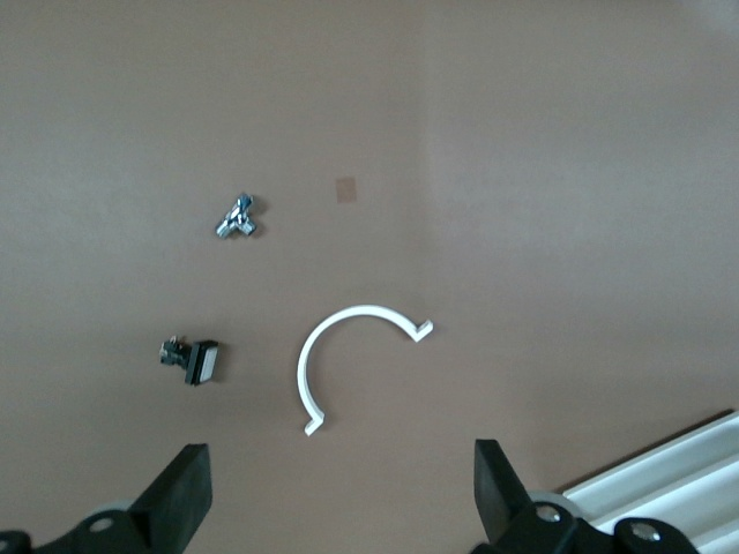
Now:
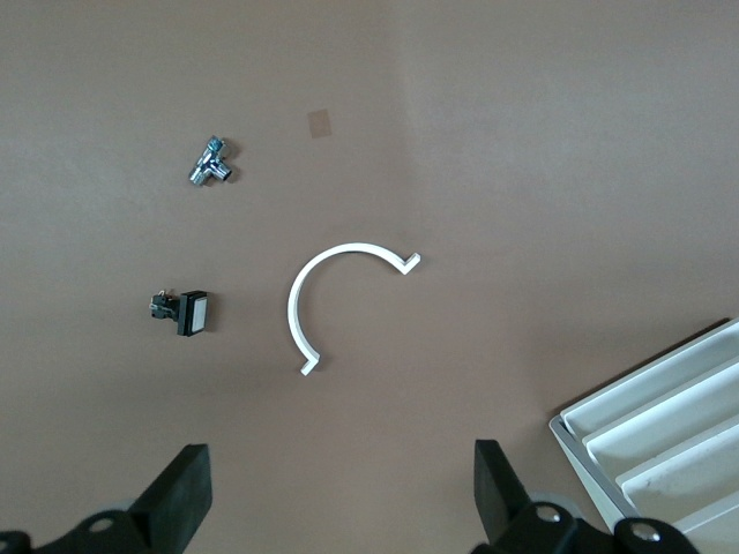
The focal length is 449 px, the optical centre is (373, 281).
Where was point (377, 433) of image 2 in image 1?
[375, 500]
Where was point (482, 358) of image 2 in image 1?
[486, 430]
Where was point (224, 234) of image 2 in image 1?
[243, 287]
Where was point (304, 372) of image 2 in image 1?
[307, 431]
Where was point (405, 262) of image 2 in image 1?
[418, 329]
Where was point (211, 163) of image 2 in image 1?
[239, 218]
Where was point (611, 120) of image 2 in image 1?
[622, 210]
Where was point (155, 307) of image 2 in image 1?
[165, 353]
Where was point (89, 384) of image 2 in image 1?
[87, 426]
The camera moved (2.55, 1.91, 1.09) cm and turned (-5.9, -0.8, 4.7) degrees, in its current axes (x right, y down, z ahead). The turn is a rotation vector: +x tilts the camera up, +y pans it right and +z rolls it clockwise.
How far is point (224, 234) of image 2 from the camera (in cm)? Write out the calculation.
Same point in image 1: (243, 287)
Lens distortion: small
Corrected for the turn = (243, 287) rotated by (5.9, 0.8, -4.7) degrees = (248, 251)
Shift in x = 248 − 224 = 24 px
Pixels from centre = 248 − 373 = -125 px
Depth = (focal length × move right − pixels from centre × move ahead) / shift = (449 × 2.55 − (-125) × 1.09) / 24 = (1144.95 − (-136.25)) / 24 = 1281.2 / 24 = 53.4 cm
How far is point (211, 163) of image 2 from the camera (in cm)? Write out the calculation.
Same point in image 1: (239, 218)
Lens distortion: small
Corrected for the turn = (239, 218) rotated by (5.9, 0.8, -4.7) degrees = (237, 182)
Shift in x = 237 − 211 = 26 px
Pixels from centre = 237 − 373 = -136 px
Depth = (focal length × move right − pixels from centre × move ahead) / shift = (449 × 2.55 − (-136) × 1.09) / 26 = (1144.95 − (-148.24)) / 26 = 1293.19 / 26 = 49.7 cm
